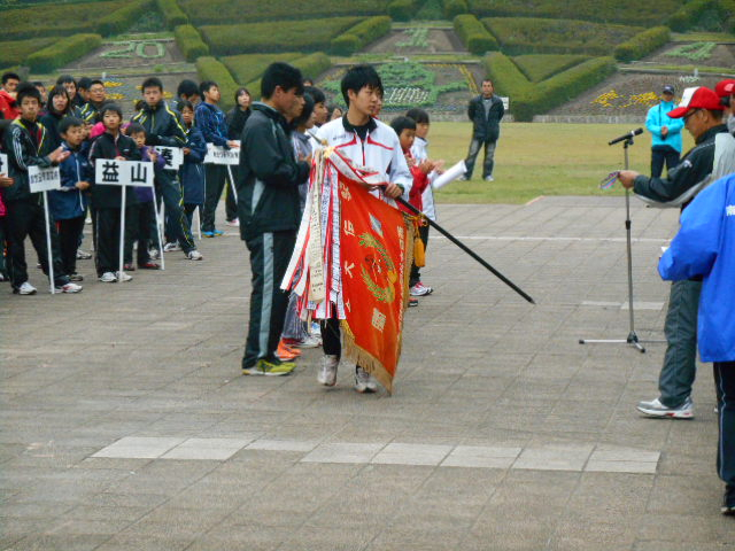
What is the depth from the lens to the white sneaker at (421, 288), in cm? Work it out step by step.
Edges: (410, 291), (433, 289)
True size across the line of sight ≈ 17.3 cm
Size in the image = sqrt((433 - 410)^2 + (291 - 289)^2) = 23 px
Focal length ≈ 2570 px
Distance = focal length * true size / size in the image = 2570 * 17.3 / 23 = 1933.1 cm
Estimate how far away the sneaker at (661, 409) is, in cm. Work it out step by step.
Edges: (636, 407), (693, 410)
True size across the line of sight ≈ 27.4 cm
Size in the image = sqrt((693 - 636)^2 + (410 - 407)^2) = 57 px
Distance = focal length * true size / size in the image = 2570 * 27.4 / 57 = 1235.4 cm
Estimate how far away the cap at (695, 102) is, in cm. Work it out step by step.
Edges: (667, 115), (723, 105)
True size across the line of sight ≈ 27.2 cm
Size in the image = sqrt((723 - 667)^2 + (115 - 105)^2) = 57 px
Distance = focal length * true size / size in the image = 2570 * 27.2 / 57 = 1226.4 cm
